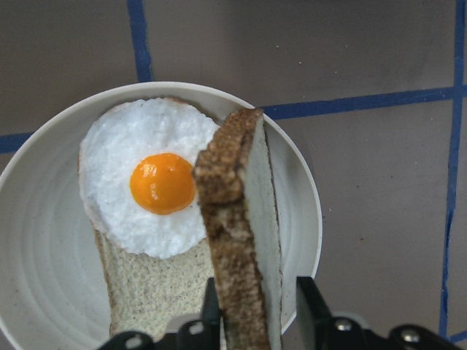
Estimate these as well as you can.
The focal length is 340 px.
For the TCP to aim directly at the bread @ <236, 240>, the required in-plane correction is 1 cm to the left and 4 cm up.
